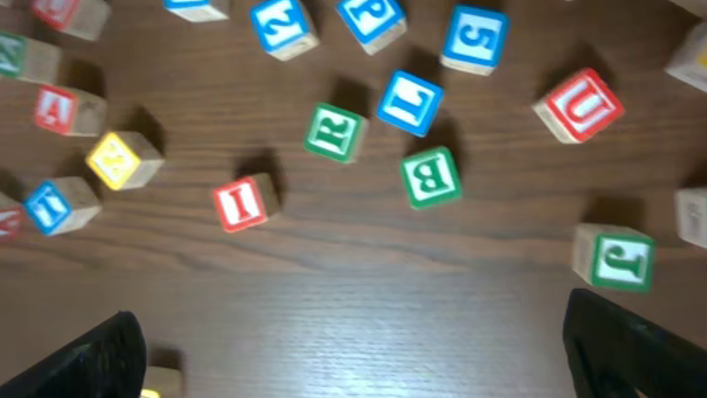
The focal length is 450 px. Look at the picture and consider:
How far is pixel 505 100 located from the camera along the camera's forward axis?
0.276m

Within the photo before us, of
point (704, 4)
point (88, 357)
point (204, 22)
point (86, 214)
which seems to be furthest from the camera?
point (86, 214)

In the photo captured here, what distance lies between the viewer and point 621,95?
0.264m

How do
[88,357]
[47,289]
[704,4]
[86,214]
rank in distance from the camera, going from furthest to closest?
[47,289]
[86,214]
[704,4]
[88,357]

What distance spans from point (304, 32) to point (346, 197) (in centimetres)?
10.9

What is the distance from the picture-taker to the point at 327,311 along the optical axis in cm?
31.2

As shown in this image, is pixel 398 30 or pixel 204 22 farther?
pixel 204 22

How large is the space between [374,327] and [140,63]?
0.828ft

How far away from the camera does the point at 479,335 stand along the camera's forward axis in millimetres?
296

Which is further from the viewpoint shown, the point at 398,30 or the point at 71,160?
the point at 71,160

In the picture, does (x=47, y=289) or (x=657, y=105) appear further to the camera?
(x=47, y=289)

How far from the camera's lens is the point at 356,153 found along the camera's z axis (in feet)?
0.944

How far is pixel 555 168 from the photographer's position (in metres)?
0.276

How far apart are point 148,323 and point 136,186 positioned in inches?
4.19

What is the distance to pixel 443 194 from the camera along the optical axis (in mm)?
259

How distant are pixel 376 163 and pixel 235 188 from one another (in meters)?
0.093

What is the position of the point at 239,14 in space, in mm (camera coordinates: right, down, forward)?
(-78, -128, 298)

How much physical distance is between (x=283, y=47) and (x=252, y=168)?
0.088m

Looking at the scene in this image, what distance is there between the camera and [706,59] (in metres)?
0.228

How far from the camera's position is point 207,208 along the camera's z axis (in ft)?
1.045

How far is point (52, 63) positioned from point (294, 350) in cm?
28.1

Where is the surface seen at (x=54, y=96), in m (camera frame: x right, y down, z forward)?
(-0.208, -0.071, 0.296)

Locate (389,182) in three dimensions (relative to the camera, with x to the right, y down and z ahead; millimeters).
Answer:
(23, -11, 294)
